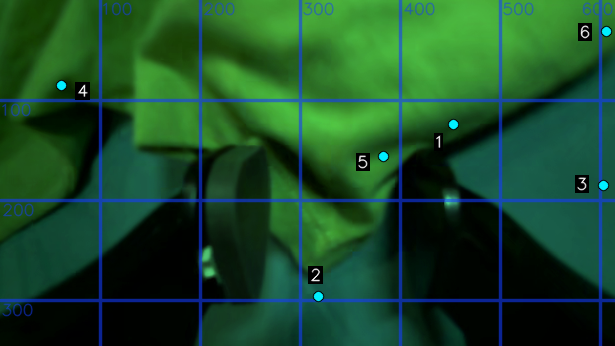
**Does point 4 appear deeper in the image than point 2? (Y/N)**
Y.

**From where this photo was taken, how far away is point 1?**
Around 9.3 centimetres.

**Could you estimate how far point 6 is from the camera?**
Around 7.5 centimetres.

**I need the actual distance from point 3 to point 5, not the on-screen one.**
Around 5.6 centimetres.

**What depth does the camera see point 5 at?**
Around 9.8 centimetres.

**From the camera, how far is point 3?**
Around 8.8 centimetres.

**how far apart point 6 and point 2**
Around 11.1 centimetres.

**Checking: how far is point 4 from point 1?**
Around 16.4 centimetres.

